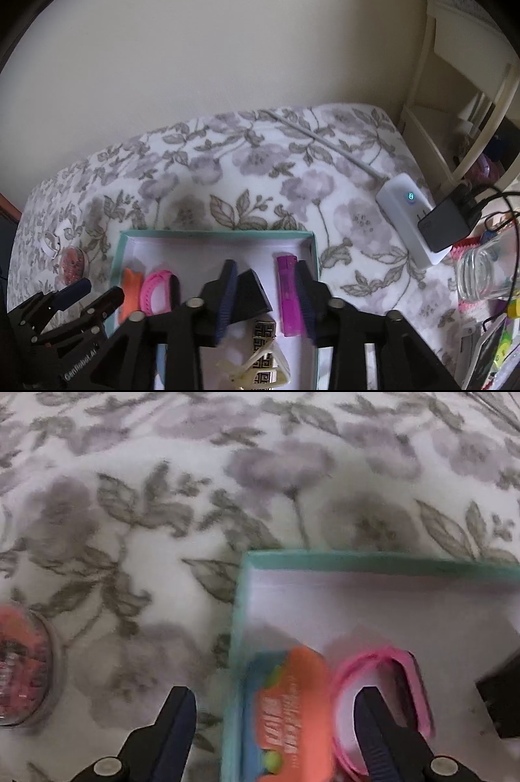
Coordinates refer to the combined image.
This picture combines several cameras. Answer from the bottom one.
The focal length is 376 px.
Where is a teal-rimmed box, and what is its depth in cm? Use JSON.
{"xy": [395, 564], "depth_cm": 18.4}
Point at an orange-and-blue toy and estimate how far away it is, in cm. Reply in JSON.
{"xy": [285, 729], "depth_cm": 14.8}
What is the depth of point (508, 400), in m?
0.29
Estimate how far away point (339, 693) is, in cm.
16.9
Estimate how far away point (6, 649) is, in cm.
15.5
